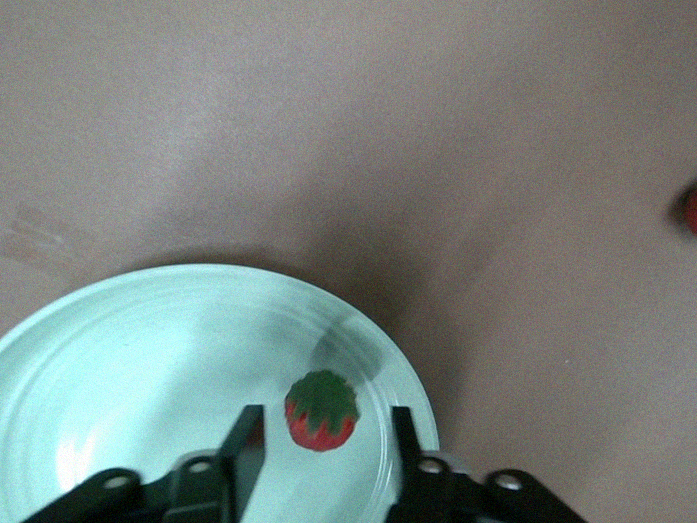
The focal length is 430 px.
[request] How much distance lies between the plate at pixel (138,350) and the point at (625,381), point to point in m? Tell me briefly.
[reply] 0.246 m or so.
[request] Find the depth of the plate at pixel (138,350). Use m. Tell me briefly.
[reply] Roughly 0.182 m from the viewpoint.
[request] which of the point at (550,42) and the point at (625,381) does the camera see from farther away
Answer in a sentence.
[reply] The more distant is the point at (625,381).
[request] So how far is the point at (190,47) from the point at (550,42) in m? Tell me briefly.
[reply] Estimated: 0.157 m.
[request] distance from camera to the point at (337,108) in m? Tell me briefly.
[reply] Around 0.185 m.
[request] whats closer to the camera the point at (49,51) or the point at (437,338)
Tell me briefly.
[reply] Looks like the point at (49,51).
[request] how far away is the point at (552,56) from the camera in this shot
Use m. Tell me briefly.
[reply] About 0.196 m from the camera.
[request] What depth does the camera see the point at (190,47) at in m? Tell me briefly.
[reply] 0.173 m, roughly.
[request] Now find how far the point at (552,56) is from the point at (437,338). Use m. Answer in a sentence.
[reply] I'd say 0.141 m.
